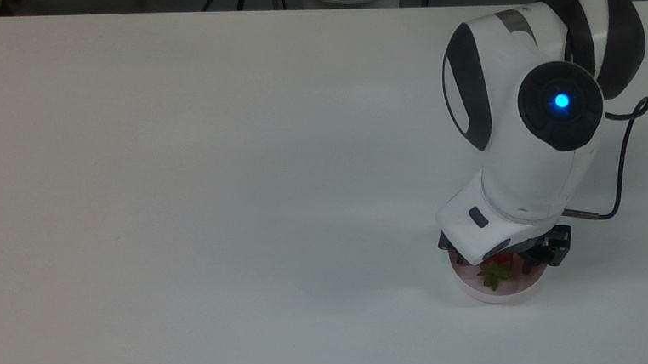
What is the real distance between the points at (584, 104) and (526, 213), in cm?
12.7
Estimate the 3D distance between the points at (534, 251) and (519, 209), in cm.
17.8
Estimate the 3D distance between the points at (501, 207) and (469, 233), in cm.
3.9
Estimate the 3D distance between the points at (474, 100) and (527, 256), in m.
0.25
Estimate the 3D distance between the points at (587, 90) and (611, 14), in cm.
10.7
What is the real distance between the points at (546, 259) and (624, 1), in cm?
30.7
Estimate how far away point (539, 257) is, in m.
0.87
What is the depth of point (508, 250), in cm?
78.8
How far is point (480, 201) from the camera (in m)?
0.71
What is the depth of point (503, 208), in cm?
69.7
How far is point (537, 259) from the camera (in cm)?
86.6
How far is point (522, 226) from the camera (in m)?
0.71
